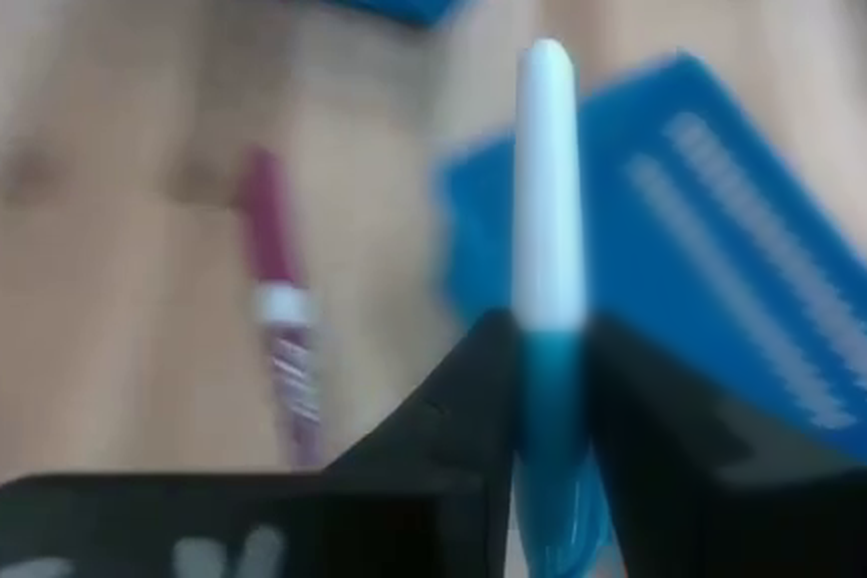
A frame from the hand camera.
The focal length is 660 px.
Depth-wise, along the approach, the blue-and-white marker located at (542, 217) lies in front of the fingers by 13 mm.
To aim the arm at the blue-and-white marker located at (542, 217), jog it 1 mm left and 15 mm up.
